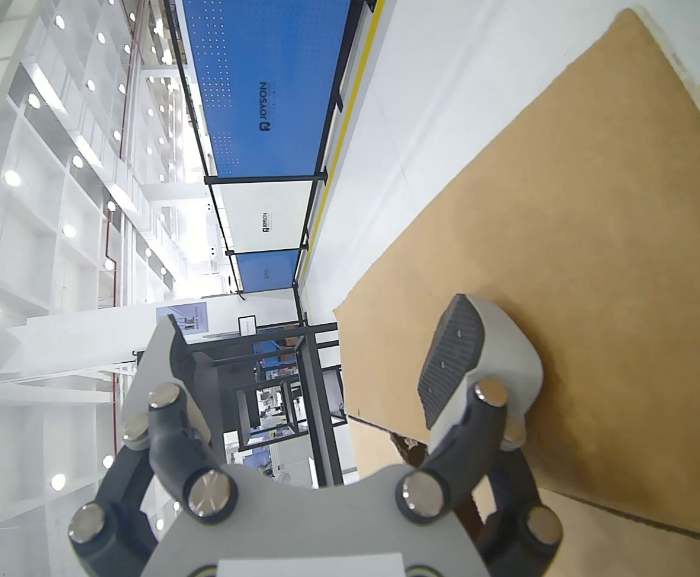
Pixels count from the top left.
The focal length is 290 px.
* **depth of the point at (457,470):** 6.2 cm
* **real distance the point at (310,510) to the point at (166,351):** 6.6 cm
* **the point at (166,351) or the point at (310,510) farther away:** the point at (166,351)
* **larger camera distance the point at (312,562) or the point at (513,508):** the point at (513,508)
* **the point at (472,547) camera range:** 5.1 cm
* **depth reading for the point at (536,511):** 6.6 cm
